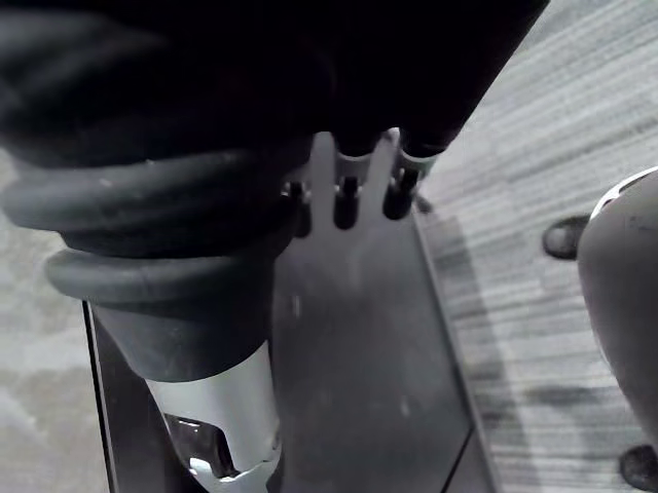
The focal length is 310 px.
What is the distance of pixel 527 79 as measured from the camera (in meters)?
0.547

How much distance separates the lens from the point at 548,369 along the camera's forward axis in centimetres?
53.0

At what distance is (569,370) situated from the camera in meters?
0.512

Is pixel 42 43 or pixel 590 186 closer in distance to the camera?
pixel 42 43

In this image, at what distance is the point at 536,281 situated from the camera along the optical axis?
0.539 m

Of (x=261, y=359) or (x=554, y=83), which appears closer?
(x=261, y=359)

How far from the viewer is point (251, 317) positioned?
69 mm

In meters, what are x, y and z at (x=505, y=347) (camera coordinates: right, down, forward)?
(0.335, 0.163, 0.570)

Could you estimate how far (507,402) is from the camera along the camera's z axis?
0.569 m

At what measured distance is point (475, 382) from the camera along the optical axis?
1.970 feet

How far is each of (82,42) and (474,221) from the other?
65.2 centimetres

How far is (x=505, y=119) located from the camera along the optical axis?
1.863 feet

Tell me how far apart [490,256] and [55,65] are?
0.649m

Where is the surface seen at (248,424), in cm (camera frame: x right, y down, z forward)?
(-1.8, 4.2, 7.8)

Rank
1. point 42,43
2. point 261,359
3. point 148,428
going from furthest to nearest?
point 148,428 > point 261,359 > point 42,43

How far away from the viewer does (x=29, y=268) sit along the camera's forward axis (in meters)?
0.108

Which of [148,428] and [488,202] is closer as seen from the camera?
[148,428]

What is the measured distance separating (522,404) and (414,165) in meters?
0.605

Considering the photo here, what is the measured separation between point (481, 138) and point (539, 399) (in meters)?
0.479

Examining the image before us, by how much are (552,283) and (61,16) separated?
64.7cm

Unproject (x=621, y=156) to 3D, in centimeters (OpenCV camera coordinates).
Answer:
(45.6, -15.4, 47.1)

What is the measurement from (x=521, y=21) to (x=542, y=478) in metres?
0.725

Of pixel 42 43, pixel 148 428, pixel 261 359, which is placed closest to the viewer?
pixel 42 43
